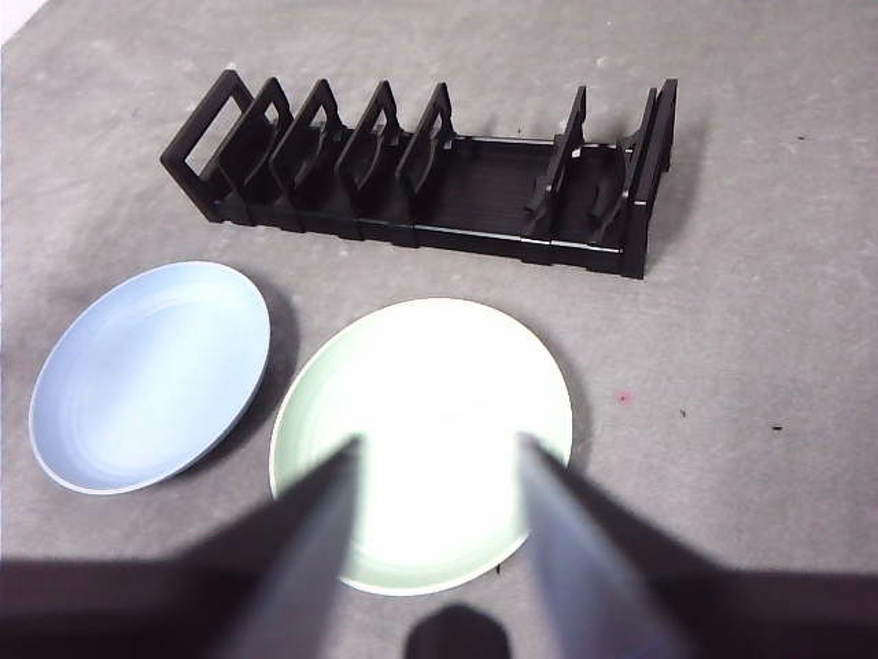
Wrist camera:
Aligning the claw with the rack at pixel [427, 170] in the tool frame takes 0.7 inches left and 0.3 inches up.
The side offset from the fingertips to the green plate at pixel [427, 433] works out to 0.6 inches left.
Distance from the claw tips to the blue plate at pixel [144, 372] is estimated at 17.6 inches.
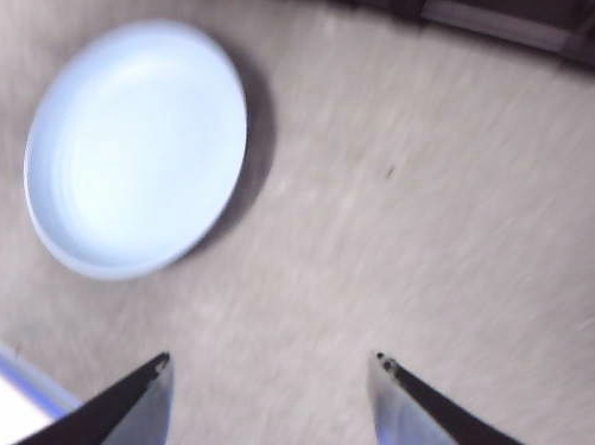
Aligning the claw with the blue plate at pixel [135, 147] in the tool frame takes 4.6 inches left and 0.1 inches up.
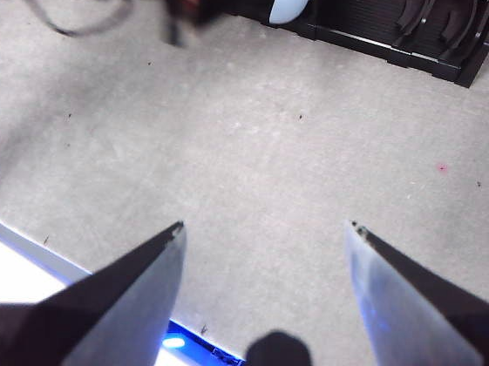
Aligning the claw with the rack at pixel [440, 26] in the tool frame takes 7.5 inches right and 1.8 inches up.
